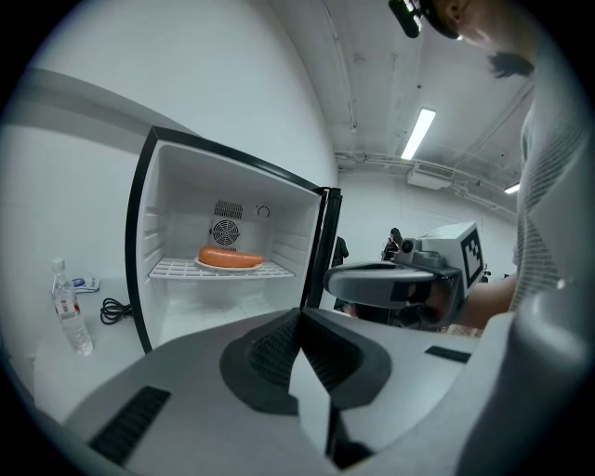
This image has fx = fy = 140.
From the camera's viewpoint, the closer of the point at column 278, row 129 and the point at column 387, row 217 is the point at column 278, row 129.
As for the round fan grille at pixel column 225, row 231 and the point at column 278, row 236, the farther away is the point at column 278, row 236.
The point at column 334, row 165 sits 2.981 meters from the camera.
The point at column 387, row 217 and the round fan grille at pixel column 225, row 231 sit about 3.727 meters from each other.
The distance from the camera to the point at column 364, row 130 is 2.112 meters.
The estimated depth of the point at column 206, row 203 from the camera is 0.381 meters.
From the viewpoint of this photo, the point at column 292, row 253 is 0.436 meters away.
